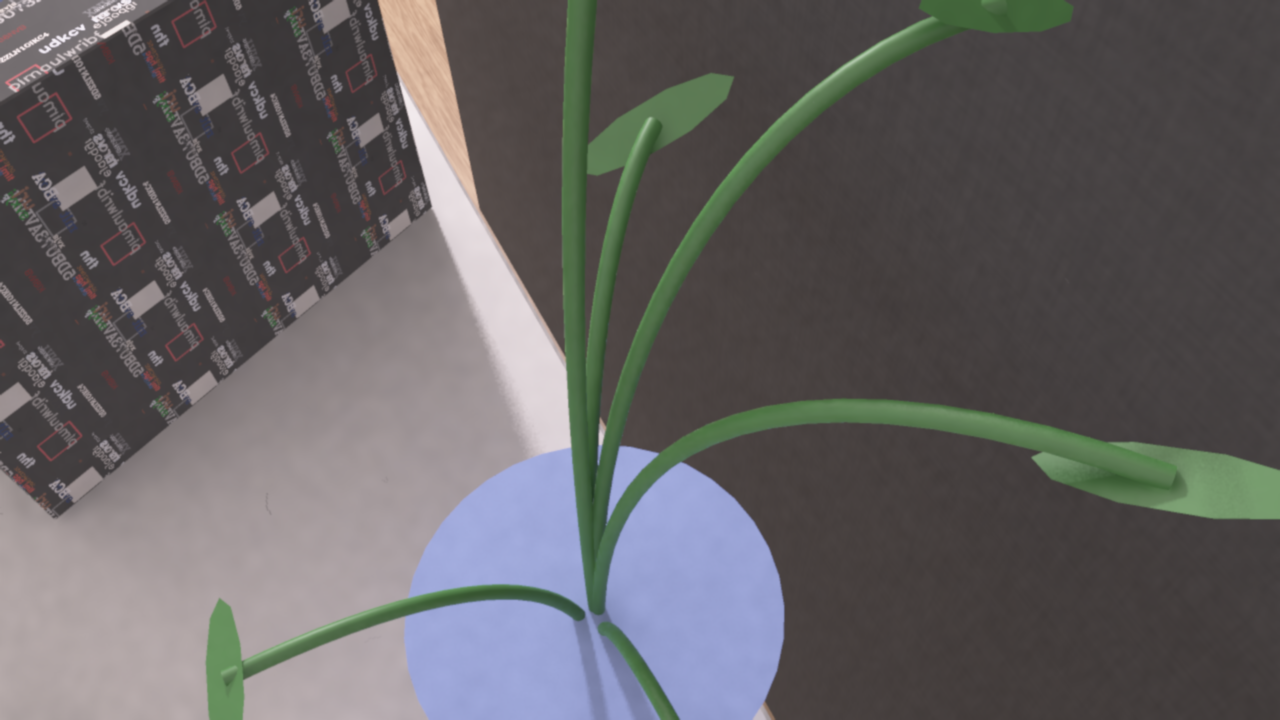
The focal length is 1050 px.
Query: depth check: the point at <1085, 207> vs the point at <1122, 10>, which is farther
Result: The point at <1085, 207>.
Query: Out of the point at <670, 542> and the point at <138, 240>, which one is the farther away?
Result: The point at <138, 240>.
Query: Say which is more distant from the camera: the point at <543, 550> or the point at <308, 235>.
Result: The point at <308, 235>.
